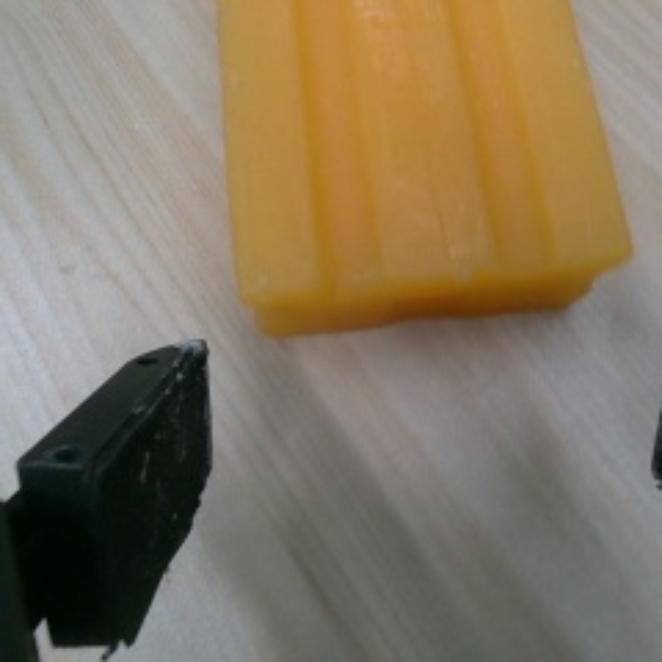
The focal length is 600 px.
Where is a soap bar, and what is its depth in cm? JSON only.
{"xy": [426, 205], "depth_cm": 10.6}
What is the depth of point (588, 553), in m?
0.121
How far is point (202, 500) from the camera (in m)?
0.122
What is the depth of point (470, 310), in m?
0.125
